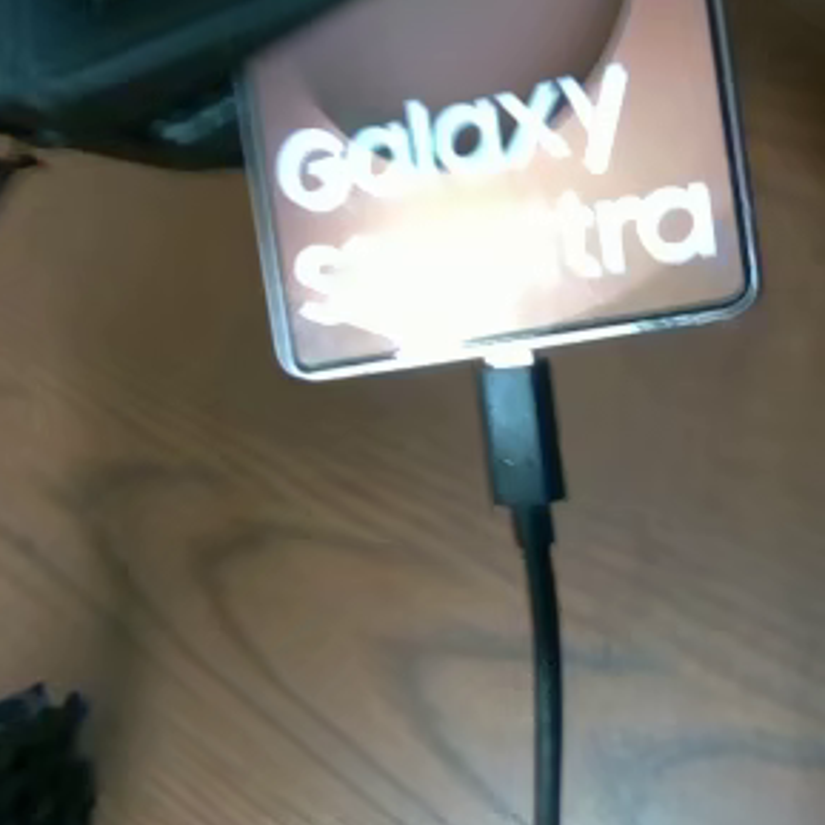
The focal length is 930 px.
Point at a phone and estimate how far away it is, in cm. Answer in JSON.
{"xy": [498, 169], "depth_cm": 13.9}
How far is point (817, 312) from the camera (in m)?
0.338
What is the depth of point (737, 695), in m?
0.313
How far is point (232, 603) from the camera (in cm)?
40.7
